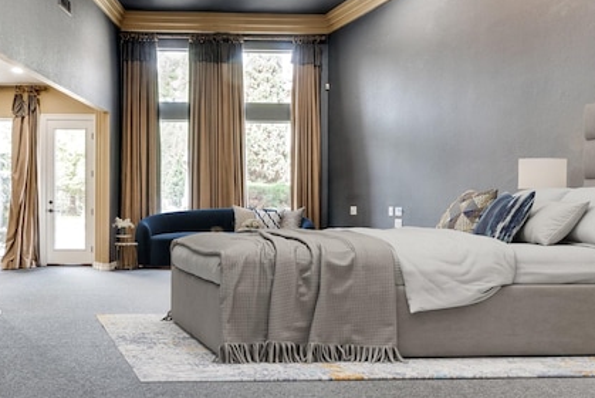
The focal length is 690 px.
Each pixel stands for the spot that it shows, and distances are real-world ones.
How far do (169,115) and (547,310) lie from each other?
244 inches

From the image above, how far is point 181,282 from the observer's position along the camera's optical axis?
431cm

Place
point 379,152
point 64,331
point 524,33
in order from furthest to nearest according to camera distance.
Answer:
point 379,152, point 524,33, point 64,331

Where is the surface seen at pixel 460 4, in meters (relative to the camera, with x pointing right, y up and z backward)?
(1.43, 1.69, -6.03)

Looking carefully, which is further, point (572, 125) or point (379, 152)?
point (379, 152)

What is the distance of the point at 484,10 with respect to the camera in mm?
5714

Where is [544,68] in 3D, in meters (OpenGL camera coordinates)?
(1.81, 0.95, -5.07)

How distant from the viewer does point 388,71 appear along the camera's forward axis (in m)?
7.24

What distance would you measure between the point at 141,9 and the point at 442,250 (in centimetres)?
623

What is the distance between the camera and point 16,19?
5.33m

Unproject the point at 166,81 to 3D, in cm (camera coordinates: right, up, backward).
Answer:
(-166, 148, -876)

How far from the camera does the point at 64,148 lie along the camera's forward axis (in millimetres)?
8999

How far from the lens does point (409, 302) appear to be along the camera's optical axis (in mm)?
3397

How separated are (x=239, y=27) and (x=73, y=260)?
3683 millimetres

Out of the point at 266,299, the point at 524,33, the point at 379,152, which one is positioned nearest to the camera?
the point at 266,299

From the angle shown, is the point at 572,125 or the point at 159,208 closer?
the point at 572,125

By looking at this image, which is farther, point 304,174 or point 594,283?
point 304,174

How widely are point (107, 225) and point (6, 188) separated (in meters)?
1.84

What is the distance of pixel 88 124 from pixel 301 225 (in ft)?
10.4

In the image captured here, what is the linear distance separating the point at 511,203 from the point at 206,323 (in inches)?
74.6

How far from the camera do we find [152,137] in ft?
28.2

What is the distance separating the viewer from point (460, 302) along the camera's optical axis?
341 cm

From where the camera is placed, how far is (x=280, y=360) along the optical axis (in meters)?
3.33
